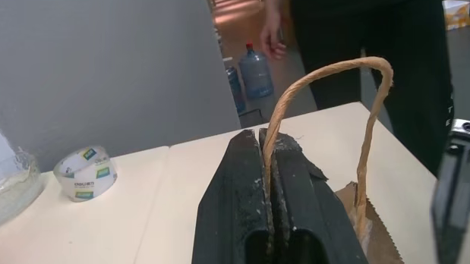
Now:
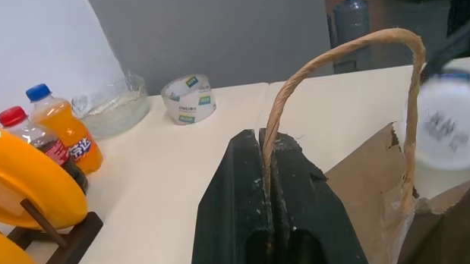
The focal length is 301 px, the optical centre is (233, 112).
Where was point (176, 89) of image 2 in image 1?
[72, 163]
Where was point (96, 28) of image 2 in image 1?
out of view
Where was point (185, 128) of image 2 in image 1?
[83, 205]
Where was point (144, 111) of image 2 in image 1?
[36, 192]
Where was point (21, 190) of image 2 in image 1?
out of view
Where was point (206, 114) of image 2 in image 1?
[105, 186]
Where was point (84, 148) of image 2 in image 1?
out of view
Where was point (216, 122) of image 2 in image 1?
[116, 194]
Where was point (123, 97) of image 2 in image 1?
[11, 178]
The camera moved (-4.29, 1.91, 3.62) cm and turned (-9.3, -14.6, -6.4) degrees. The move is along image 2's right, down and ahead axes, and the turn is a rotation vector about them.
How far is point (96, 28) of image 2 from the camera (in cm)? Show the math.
In image 1: out of view, so can't triangulate
Depth by eye ≈ 72.4 cm
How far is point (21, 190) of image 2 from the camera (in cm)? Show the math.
In image 1: out of view, so can't triangulate
Depth by eye ≈ 28.5 cm
